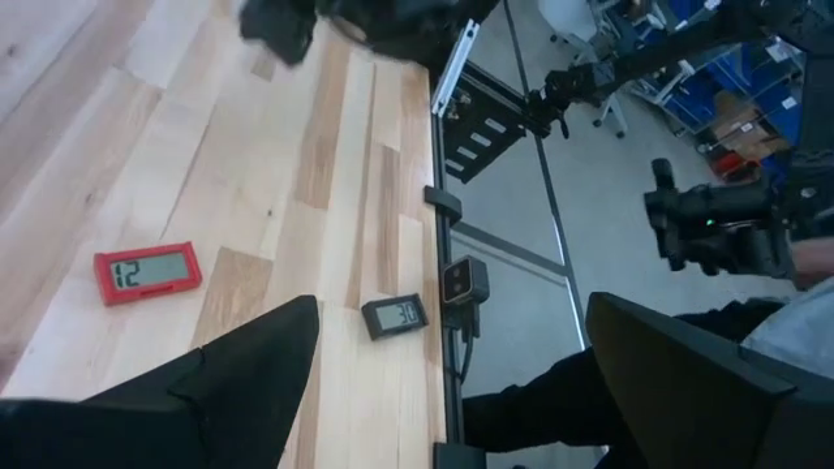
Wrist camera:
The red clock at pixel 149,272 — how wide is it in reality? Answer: approximately 3.6 centimetres
